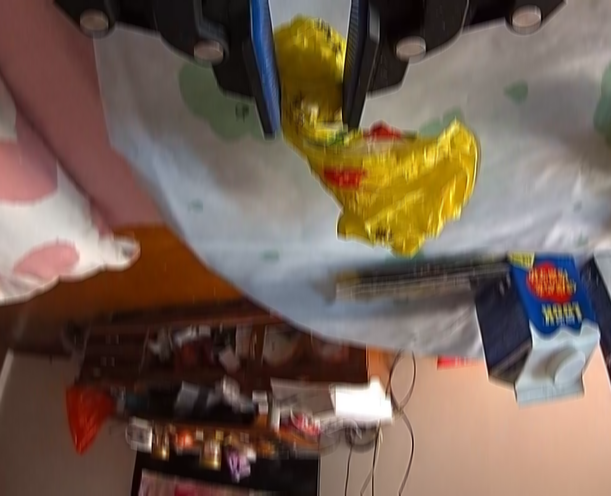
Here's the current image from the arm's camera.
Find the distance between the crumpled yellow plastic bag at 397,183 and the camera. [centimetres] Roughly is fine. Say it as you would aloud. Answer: fourteen centimetres
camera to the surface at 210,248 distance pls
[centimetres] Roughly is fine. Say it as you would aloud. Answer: twenty-four centimetres
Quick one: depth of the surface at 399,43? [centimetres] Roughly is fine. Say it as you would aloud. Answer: seven centimetres
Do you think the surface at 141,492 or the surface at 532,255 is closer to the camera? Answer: the surface at 532,255
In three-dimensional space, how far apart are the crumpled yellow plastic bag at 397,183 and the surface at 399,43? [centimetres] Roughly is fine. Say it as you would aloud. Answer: seven centimetres
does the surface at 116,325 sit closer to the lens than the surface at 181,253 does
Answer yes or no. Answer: no
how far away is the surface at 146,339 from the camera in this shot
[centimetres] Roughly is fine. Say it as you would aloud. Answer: one hundred sixty centimetres
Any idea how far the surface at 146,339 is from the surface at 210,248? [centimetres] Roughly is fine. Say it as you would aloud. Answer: one hundred fifty-seven centimetres
